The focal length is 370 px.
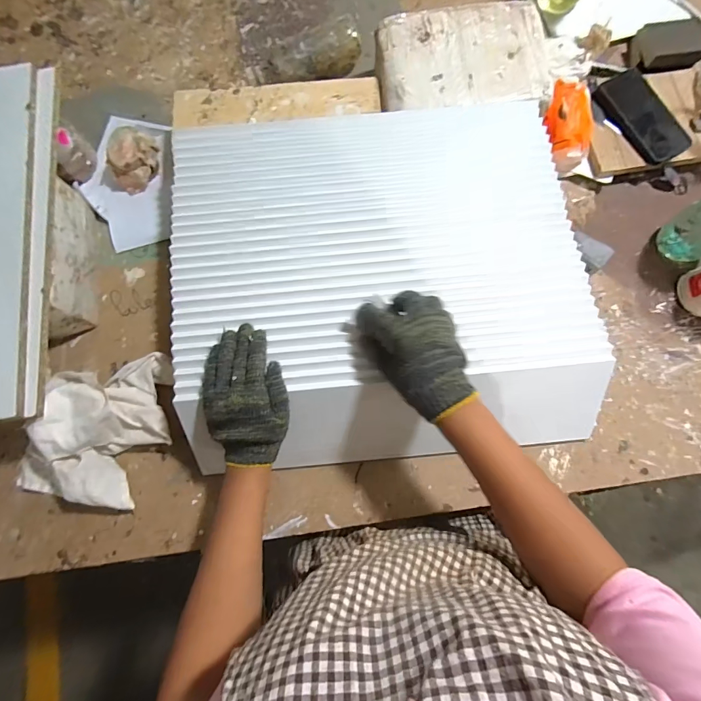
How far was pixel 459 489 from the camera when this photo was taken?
1.719 ft

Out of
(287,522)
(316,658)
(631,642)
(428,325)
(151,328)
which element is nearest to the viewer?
(316,658)

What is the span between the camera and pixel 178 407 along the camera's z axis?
0.475m

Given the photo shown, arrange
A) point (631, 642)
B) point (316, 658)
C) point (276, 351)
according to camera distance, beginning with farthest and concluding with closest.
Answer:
point (276, 351)
point (631, 642)
point (316, 658)

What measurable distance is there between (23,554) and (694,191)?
1.189m

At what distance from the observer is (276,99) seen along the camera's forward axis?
2.024ft

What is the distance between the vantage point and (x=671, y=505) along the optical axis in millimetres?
1241

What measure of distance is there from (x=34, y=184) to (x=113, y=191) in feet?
0.431

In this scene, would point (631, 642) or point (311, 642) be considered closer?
point (311, 642)

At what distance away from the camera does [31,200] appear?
0.531 m

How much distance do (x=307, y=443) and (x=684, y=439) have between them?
0.547m

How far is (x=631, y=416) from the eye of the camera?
0.552 meters

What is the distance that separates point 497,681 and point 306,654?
0.354 feet

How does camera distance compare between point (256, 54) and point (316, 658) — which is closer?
point (316, 658)

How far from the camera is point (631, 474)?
0.529 metres

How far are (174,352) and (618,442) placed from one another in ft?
2.063

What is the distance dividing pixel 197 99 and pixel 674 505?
1730 mm

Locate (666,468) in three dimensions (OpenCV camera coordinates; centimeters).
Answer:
(44.7, 16.7, 53.0)

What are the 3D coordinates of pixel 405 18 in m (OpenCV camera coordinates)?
(0.090, -0.536, 0.606)

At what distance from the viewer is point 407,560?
1.092 feet

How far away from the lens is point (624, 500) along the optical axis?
1263 millimetres

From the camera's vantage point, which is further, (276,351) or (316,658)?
(276,351)

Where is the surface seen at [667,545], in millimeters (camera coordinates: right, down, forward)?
(1047, 646, 1239)
